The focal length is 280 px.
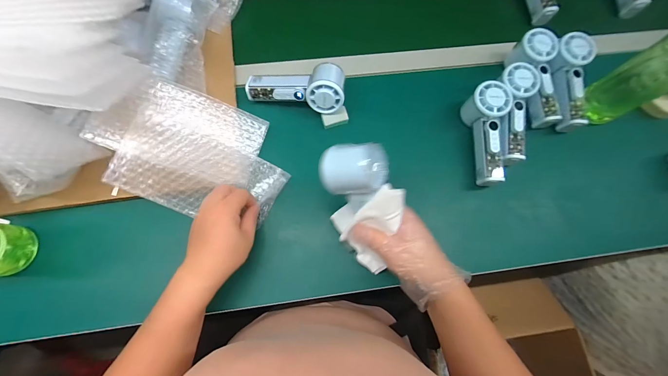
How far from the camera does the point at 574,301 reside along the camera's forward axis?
764mm

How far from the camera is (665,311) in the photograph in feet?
1.910

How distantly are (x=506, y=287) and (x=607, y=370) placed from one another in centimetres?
30.5

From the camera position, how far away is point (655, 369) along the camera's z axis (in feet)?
1.944

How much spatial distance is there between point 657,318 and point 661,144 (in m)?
0.367

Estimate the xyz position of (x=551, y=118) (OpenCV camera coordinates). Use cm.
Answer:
(34.7, -11.2, 45.1)

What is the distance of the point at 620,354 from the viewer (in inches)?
26.66

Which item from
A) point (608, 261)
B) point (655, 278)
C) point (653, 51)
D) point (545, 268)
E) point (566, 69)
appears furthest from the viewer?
point (545, 268)

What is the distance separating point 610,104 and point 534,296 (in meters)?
0.678

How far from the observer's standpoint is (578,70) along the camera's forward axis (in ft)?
1.504

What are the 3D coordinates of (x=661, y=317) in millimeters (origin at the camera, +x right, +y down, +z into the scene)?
(680, 268, 587)

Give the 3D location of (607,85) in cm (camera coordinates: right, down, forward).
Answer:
(42.1, -15.7, 43.5)

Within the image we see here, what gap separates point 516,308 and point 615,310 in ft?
1.112

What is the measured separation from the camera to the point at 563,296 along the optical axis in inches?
31.21

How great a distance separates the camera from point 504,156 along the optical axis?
0.429 m

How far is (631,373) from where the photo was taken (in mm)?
685

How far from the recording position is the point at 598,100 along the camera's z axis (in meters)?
0.455

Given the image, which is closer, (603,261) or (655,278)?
(655,278)

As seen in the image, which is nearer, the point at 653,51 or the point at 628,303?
the point at 653,51

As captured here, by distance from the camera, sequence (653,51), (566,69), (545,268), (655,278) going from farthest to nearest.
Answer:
1. (545,268)
2. (655,278)
3. (566,69)
4. (653,51)

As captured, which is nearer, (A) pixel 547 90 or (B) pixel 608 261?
(A) pixel 547 90

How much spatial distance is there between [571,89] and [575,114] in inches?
1.60

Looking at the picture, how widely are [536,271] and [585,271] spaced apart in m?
0.161
